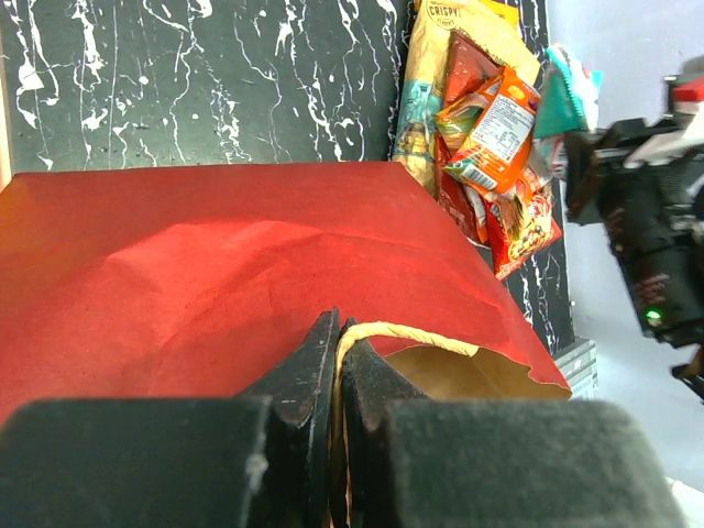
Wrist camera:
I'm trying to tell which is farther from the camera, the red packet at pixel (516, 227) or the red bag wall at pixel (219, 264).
The red packet
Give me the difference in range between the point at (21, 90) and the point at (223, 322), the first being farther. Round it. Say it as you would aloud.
Fourteen centimetres
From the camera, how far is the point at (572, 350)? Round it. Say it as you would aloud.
Seventy-five centimetres
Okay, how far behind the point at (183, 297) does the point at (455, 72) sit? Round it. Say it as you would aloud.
Thirty-one centimetres
